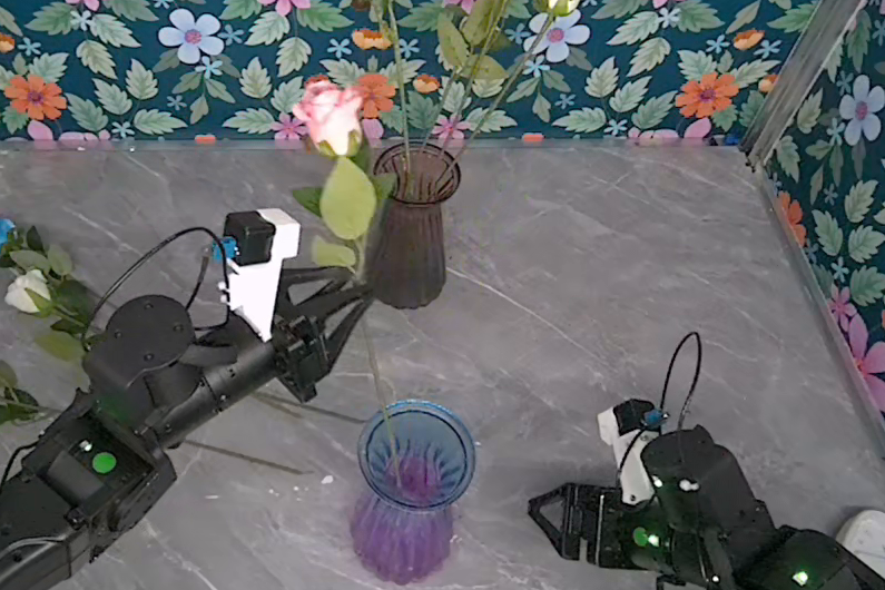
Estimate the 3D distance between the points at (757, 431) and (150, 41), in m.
0.904
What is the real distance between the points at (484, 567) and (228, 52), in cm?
72.4
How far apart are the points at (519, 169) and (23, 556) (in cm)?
88.7
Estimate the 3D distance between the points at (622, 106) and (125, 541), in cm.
95.2
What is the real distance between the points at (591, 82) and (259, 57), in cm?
47.9
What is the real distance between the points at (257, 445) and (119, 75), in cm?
56.0
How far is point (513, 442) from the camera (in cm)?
93.2
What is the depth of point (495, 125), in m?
1.240
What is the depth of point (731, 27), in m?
1.105
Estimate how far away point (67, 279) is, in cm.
106.6
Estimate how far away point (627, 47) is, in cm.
113.3
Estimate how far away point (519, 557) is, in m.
0.854
